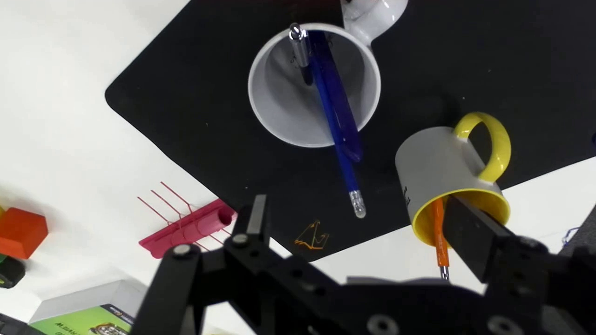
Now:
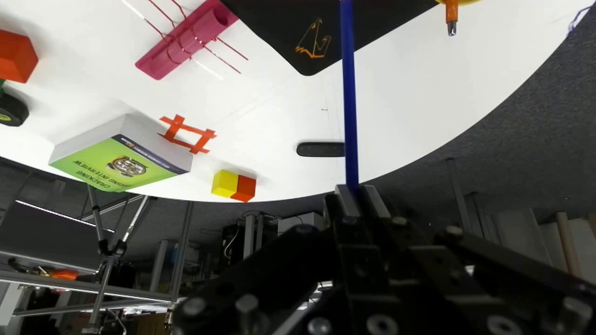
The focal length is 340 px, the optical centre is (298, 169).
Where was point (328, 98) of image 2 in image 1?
hidden
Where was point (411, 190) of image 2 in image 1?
out of view
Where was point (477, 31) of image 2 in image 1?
hidden
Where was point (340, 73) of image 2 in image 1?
[337, 261]
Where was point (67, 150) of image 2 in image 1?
[53, 311]
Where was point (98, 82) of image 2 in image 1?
[100, 253]
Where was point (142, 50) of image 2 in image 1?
[147, 233]
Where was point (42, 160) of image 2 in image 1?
[26, 313]
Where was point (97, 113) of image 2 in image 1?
[92, 277]
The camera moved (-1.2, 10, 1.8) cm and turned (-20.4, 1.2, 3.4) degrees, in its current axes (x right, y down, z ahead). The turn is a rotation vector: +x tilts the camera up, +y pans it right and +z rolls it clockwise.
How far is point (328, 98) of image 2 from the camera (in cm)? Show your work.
Same point in image 1: hidden, so can't triangulate
Depth by eye ≈ 59.8 cm
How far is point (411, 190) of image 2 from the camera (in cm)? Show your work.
Same point in image 1: out of view, so can't triangulate
Depth by eye ≈ 274.3 cm
